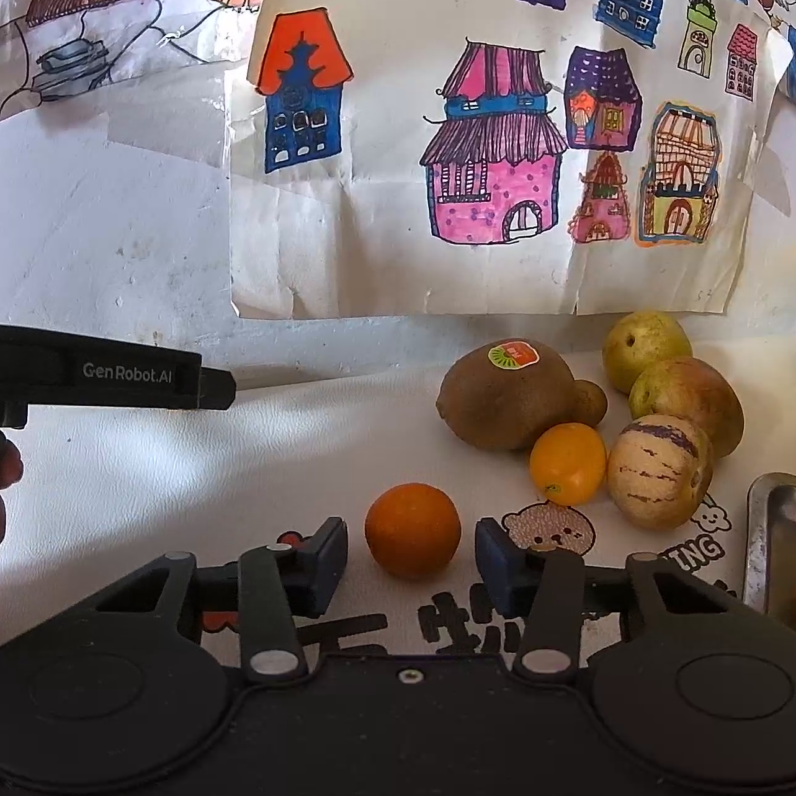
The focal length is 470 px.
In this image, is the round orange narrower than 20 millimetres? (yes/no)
no
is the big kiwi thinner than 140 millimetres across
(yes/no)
yes
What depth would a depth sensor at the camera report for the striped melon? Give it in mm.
156 millimetres
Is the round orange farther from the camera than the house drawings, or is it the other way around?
the house drawings
